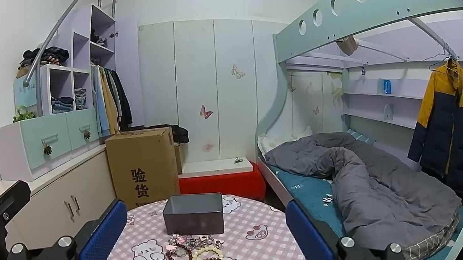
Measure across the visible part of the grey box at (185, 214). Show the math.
Real span ≈ 14.0 cm
Edge pixels: (163, 216), (223, 213)
Span in pixels = √((223 − 163)² + (216 − 213)²) = 60 px
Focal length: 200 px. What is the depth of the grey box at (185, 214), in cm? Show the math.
Depth = focal length × real span / span in pixels = 200 × 14.0 / 60 = 46.7 cm
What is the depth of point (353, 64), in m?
1.62
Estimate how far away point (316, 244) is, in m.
0.07
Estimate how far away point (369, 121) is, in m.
1.53
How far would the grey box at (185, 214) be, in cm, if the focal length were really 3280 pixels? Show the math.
Depth = focal length × real span / span in pixels = 3280 × 14.0 / 60 = 765.3 cm
